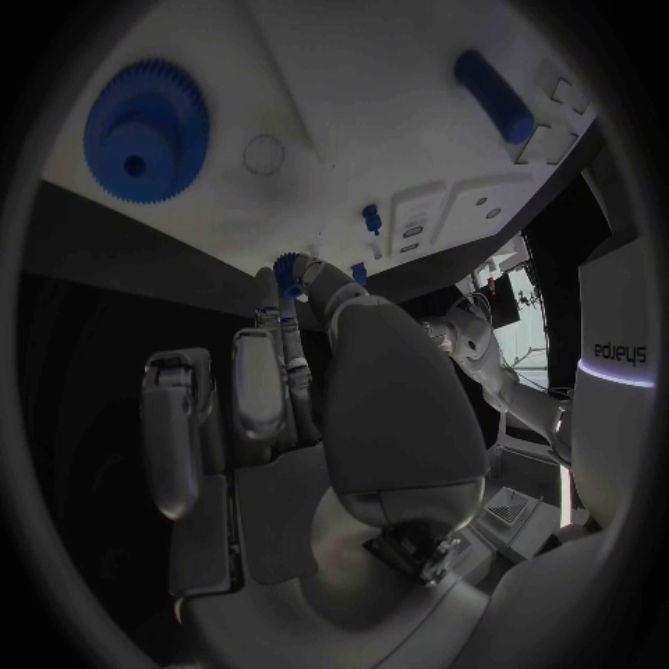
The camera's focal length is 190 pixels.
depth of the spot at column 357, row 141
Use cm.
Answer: 9.0
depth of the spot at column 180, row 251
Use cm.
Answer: 12.5
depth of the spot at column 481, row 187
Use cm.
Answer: 12.8
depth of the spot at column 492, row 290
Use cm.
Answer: 125.8
